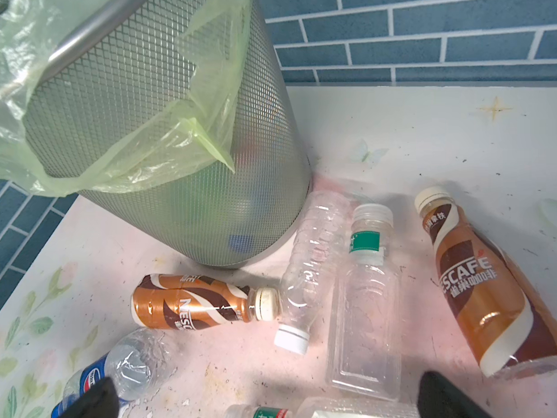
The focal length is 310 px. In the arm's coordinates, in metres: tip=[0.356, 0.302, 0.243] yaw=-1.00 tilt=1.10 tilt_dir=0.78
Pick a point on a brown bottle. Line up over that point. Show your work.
Brown bottle: at (520, 345)
Spot straight below the gripper: (353, 416)
Error right in the image: about 0.118 m
Error up in the image: about 0.034 m
Image right, in the arm's axes = (cos(yaw), sin(yaw)) = (cos(-1.00), sin(-1.00)) = (0.540, -0.841)
Image up, in the arm's axes = (-sin(yaw), cos(yaw)) = (0.841, 0.540)
Move = error right * image right + error up * image up = 0.118 * (0.540, -0.841) + 0.034 * (0.841, 0.540) = (0.092, -0.081) m
New position = tip + move = (0.356, 0.302) + (0.092, -0.081) = (0.448, 0.221) m
Length of the move = sqrt(0.092^2 + (-0.081)^2) = 0.123 m
Lined up before moving (within 0.02 m)? 0.123 >= 0.02, so no
